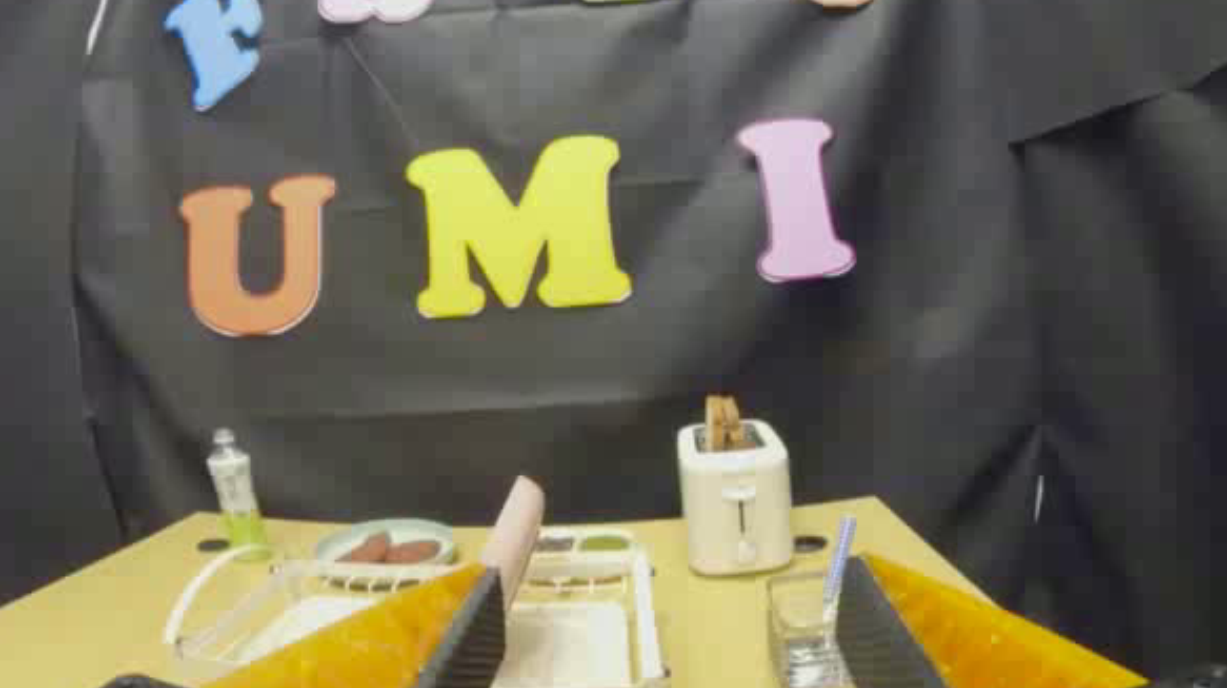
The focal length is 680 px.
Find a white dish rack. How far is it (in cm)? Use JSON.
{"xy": [571, 659], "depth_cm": 52.8}
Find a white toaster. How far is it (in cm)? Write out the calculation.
Pixel: (733, 497)
Edges: (681, 492), (790, 481)
Apparent size = sqrt((790 - 681)^2 + (492 - 481)^2) = 110 px
True size: about 12.1 cm
Depth = focal length * true size / apparent size = 680 * 12.1 / 110 = 74.8 cm
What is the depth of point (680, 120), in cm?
110.0
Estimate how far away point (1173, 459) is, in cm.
74.2
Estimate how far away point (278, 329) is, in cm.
100.4
